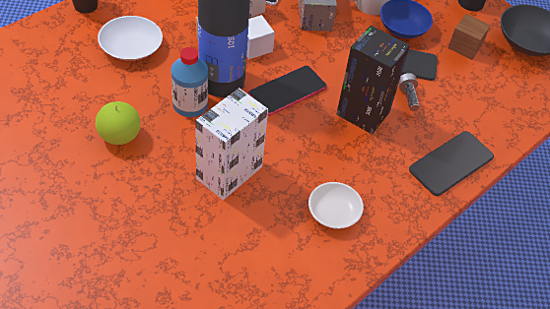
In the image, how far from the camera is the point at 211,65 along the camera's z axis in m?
1.328

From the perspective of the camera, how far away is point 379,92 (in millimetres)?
1275

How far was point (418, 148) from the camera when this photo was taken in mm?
1350

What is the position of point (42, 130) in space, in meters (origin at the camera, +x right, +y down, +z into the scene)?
(-0.403, -0.042, 1.310)

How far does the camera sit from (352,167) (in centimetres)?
131.0

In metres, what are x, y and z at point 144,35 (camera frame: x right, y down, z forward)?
(-0.256, -0.234, 1.465)

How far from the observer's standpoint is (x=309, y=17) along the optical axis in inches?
58.72

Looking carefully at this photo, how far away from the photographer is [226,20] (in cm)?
123.7

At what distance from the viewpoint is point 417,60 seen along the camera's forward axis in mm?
1481

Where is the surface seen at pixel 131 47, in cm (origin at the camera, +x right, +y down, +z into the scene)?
(-27.7, -20.7, 144.4)

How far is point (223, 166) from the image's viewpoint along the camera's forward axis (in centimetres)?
117.4

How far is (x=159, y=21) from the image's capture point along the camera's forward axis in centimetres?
150.2
